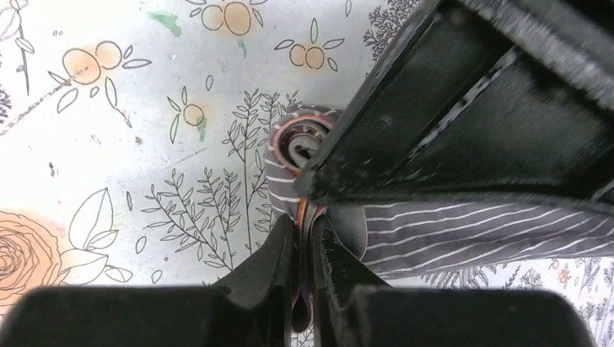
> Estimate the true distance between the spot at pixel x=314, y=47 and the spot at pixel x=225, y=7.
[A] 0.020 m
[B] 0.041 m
B
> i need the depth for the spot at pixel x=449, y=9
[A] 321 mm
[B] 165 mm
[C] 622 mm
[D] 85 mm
D
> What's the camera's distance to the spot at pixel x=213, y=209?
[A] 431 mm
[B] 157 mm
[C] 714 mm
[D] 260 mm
B
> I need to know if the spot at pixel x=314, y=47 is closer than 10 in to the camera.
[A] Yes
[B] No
A
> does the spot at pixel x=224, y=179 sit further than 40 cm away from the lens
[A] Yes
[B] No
B
